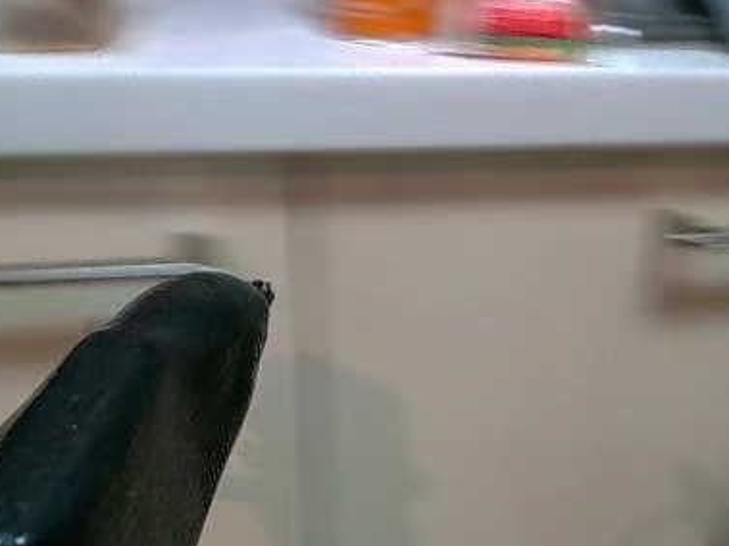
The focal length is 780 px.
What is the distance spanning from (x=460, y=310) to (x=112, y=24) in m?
0.213

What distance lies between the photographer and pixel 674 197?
0.382 metres

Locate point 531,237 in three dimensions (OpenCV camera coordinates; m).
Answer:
(0.085, -0.018, 0.387)

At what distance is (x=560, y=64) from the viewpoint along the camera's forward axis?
0.347 m

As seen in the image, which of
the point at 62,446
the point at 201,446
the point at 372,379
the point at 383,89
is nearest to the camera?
the point at 62,446

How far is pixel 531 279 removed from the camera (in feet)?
1.308

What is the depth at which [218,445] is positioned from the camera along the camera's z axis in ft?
0.303

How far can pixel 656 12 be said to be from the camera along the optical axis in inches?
16.05

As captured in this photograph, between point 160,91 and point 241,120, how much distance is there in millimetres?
34

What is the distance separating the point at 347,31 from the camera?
0.376 metres

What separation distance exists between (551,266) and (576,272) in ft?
0.049

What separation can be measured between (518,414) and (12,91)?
29.9 centimetres

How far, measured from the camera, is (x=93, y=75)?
319 millimetres

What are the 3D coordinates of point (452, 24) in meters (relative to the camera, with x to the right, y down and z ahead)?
(0.041, -0.115, 0.350)

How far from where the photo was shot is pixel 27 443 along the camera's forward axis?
65 mm

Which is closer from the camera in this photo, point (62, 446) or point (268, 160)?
point (62, 446)

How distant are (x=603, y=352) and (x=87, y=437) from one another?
39.4cm

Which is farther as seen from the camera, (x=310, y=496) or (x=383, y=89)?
(x=310, y=496)

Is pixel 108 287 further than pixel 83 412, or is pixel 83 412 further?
pixel 108 287

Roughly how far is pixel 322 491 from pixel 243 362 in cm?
37.4

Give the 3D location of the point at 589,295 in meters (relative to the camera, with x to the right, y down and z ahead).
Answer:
(0.121, 0.012, 0.406)

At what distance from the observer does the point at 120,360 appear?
74mm

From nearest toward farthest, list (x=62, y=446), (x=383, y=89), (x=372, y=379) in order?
1. (x=62, y=446)
2. (x=383, y=89)
3. (x=372, y=379)
